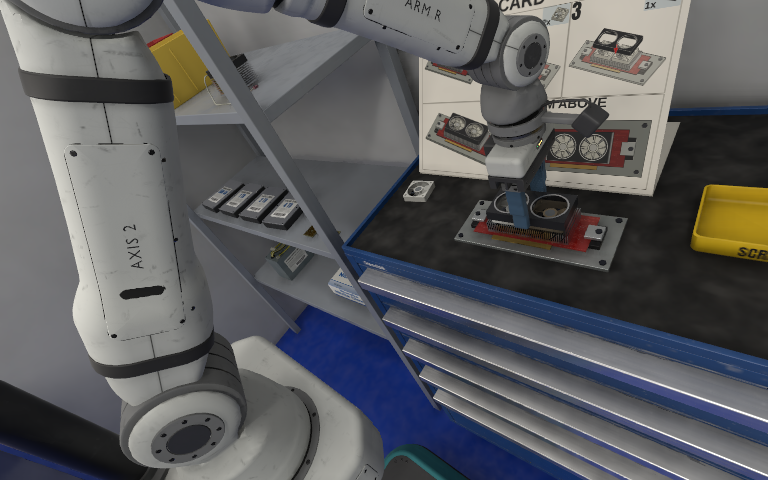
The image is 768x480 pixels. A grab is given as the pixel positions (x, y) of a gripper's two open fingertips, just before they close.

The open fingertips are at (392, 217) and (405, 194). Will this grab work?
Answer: No

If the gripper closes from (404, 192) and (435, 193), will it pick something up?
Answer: Yes

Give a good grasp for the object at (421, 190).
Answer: [[417, 207], [429, 179]]

